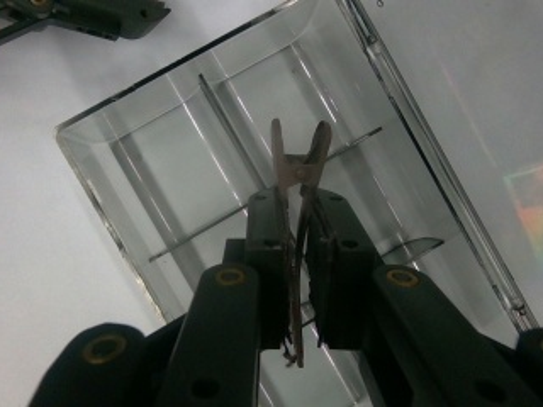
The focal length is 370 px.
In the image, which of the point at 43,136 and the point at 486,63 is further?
the point at 486,63

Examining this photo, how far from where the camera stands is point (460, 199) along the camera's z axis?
0.493ft

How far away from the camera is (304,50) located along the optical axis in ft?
0.616

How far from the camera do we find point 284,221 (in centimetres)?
8.9

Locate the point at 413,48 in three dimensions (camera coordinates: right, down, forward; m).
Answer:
(0.074, -0.081, 0.194)

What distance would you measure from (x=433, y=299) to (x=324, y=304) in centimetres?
2.2

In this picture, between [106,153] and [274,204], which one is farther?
[106,153]

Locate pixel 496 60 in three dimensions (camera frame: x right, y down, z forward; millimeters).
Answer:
(119, -76, 199)

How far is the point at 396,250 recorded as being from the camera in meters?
0.192

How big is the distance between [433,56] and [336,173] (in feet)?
0.264

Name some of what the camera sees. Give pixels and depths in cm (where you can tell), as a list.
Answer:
- clear organiser box (155, 161)
- opened lid (494, 128): 19.9 cm

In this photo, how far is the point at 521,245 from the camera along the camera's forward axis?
0.202 m

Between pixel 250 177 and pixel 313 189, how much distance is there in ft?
0.297

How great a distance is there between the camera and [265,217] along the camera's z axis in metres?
0.090

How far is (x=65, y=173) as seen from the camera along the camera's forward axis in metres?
0.178

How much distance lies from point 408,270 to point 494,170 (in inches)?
6.17

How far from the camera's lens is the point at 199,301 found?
0.065 meters
